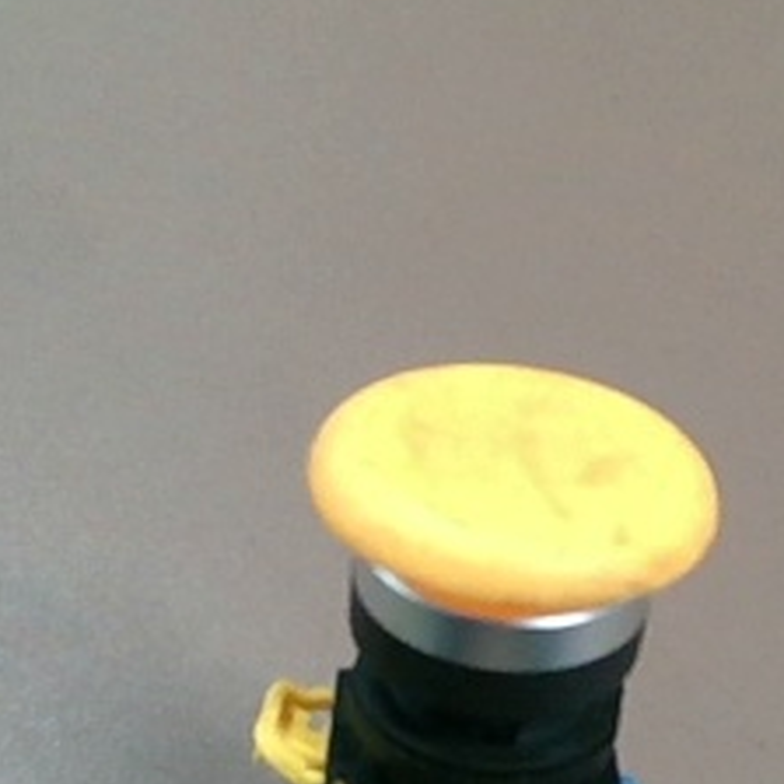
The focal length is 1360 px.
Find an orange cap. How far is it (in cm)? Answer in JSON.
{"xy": [512, 484], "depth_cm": 11.7}
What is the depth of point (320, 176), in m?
0.316
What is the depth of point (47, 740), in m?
0.220
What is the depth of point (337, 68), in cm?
34.4
